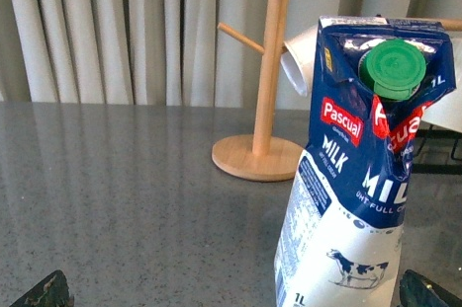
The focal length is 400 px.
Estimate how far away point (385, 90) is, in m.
0.198
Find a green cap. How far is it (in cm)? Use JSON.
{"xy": [393, 68], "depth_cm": 19.9}
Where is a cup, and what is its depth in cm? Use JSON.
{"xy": [298, 59], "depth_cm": 43.2}
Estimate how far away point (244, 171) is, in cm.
47.4
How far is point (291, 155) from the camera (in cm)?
51.5
